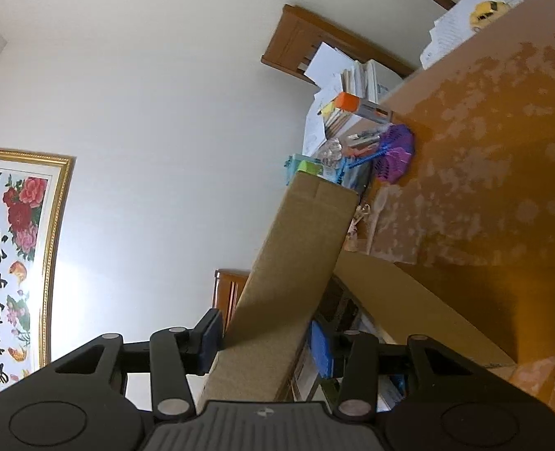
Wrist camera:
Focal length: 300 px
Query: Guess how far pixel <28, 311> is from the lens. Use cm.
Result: 93.2cm.
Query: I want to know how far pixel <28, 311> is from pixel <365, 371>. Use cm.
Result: 139.1cm.
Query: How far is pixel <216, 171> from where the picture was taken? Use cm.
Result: 115.8cm.
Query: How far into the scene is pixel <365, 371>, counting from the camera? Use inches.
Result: 2.7in.
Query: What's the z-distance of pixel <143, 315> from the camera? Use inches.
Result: 41.7in.
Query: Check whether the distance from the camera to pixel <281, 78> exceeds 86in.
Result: No.
